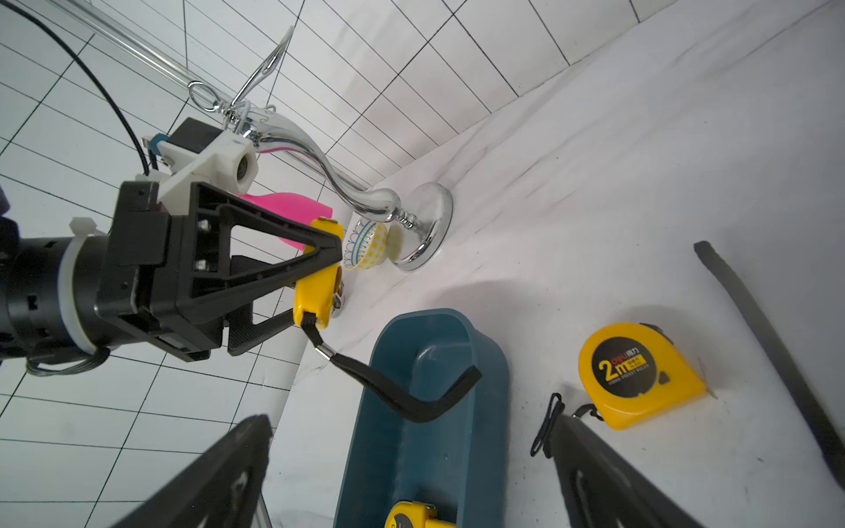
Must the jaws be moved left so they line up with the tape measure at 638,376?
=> No
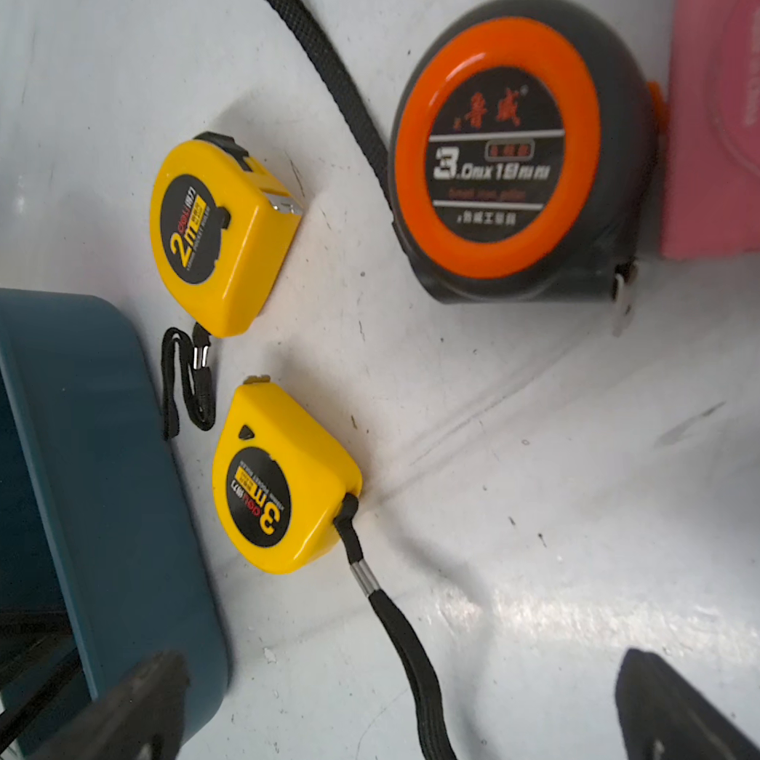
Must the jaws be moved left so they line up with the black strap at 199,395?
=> Yes
